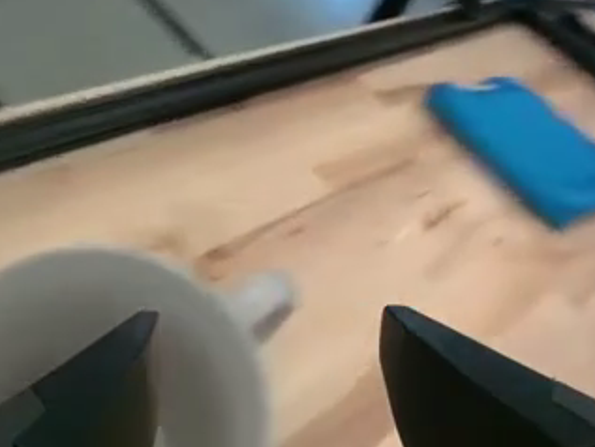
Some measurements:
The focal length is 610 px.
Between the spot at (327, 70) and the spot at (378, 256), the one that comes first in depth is the spot at (378, 256).
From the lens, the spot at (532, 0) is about 0.72 m away.
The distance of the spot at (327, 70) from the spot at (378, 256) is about 0.18 m.
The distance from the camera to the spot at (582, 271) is 0.46 m.
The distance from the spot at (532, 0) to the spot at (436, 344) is 0.72 m.
